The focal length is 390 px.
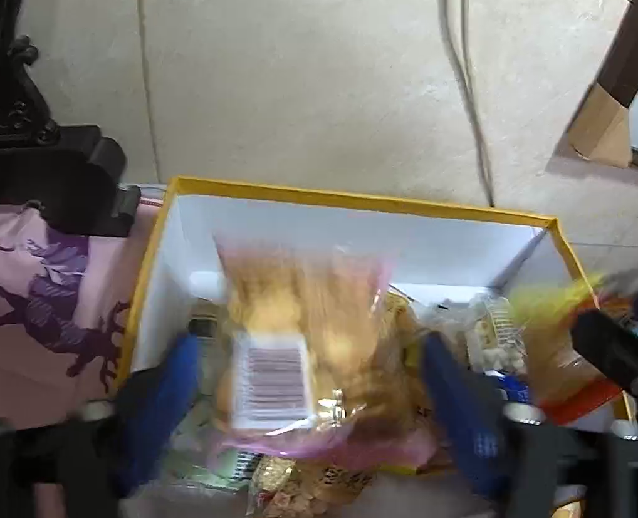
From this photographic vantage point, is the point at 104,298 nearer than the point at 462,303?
Yes

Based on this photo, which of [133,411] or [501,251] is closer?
[133,411]

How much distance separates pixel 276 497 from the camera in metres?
0.200

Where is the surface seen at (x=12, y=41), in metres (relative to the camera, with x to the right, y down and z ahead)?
(-0.226, -0.157, 0.179)

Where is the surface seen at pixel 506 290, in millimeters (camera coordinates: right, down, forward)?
(200, 36, 374)

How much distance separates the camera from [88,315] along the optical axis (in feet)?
0.980

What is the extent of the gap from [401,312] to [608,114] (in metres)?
0.322

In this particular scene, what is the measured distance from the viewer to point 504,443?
7.1 centimetres

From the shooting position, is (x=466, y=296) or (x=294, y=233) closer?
(x=294, y=233)

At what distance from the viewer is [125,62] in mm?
288

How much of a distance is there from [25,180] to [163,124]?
15.4cm

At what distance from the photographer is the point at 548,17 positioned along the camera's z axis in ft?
0.878

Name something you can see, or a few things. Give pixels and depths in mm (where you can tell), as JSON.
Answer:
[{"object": "cable", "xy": [457, 24]}, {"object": "barcode label", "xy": [295, 338]}, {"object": "pink cloth", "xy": [13, 357], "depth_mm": 255}]

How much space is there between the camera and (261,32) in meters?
0.284

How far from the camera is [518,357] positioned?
29.2 cm

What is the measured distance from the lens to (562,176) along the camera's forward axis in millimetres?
444

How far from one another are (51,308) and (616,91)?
614mm

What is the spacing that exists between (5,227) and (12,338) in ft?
0.444
